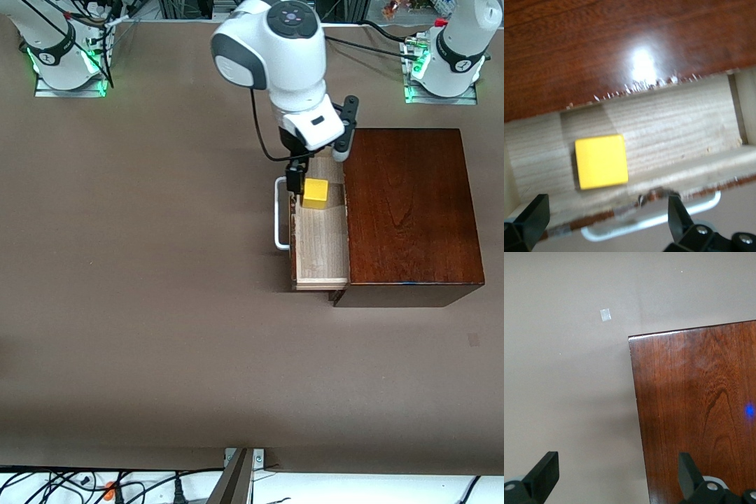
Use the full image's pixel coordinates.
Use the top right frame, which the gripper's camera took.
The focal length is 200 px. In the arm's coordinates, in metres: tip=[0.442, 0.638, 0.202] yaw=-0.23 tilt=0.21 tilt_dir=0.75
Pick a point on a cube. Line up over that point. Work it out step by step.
Cube: pixel (601, 161)
Going straight down, the gripper lands at: (608, 186)
Gap right in the picture ≈ -0.007 m
Gap up in the picture ≈ 0.028 m
Picture right, in the arm's axes = (cos(yaw), sin(yaw)) = (cos(-0.23), sin(-0.23)) = (0.974, -0.228)
Picture up, in the arm's axes = (-sin(yaw), cos(yaw)) = (0.228, 0.974)
Move = gap right × picture right + gap up × picture up = -0.007 × (0.974, -0.228) + 0.028 × (0.228, 0.974) = (0.000, 0.029) m
Target = tip + move = (0.442, 0.638) + (0.000, 0.029) = (0.442, 0.667) m
Distance to move = √(0.000² + 0.029²) = 0.029 m
Lined up before moving (within 0.02 m)? 0.029 ≥ 0.02, so no
